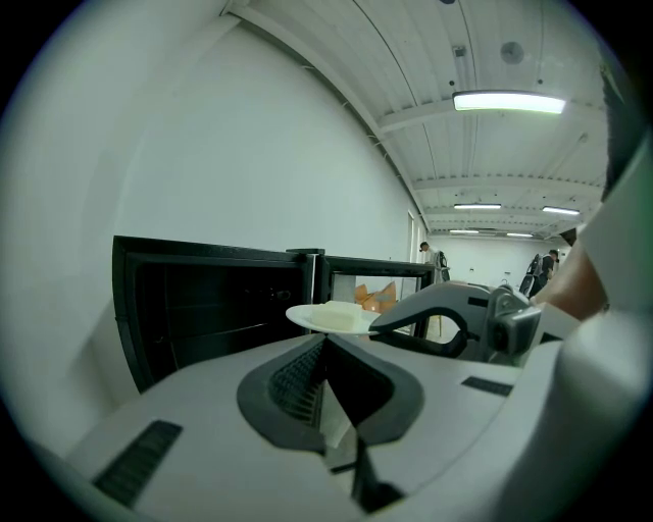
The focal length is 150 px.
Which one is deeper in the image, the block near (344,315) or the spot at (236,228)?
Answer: the spot at (236,228)
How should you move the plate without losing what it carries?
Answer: Keep it level and move slowly.
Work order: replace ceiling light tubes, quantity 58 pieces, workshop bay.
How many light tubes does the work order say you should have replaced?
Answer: The work order lists 58 pieces.
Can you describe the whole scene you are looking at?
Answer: I see a white room with a ribbed ceiling and bright strip lights, and a black, open-fronted box-like appliance near the left wall. In front of me are pale gripper parts with dark pads, and a white plate holding a pale blocky item. A few people are visible in the background.
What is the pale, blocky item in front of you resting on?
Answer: It is resting on a white plate.
